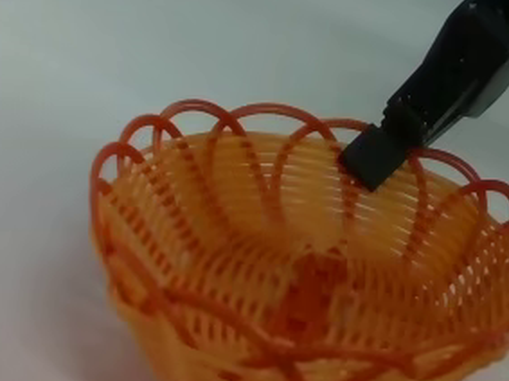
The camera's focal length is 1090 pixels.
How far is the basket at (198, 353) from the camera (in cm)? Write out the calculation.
True size ≈ 12.1 cm
Edge pixels: (90, 205), (501, 358)
Size in pixels = √((501 − 90)² + (358 − 205)²) = 439 px
Distance from the camera = focal length × true size / size in pixels = 1090 × 12.1 / 439 = 30.0 cm
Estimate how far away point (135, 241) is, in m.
0.330
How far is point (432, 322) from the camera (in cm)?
35.1
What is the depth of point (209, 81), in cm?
54.9
